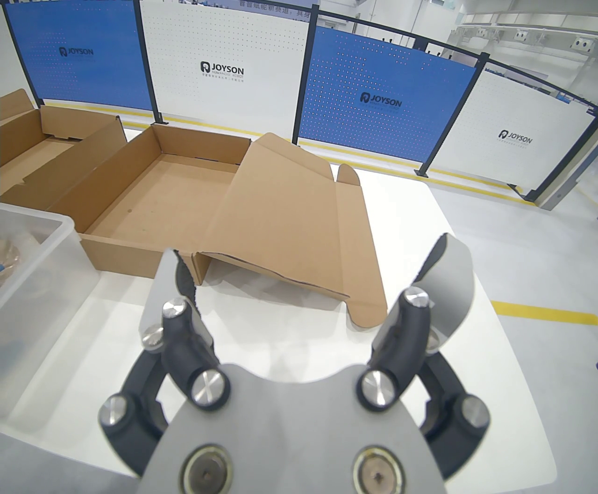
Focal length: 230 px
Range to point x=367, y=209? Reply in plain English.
The distance from the camera to point x=367, y=209 is 18.7 inches.
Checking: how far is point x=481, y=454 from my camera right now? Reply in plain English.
The camera sees point x=481, y=454 at a depth of 8.5 inches.
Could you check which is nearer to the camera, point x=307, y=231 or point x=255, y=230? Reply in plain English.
Measured from the camera, the closer of point x=307, y=231 and point x=255, y=230 is point x=255, y=230.
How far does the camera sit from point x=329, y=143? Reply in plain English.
Measured from the camera, point x=329, y=143 is 94.7 inches away.
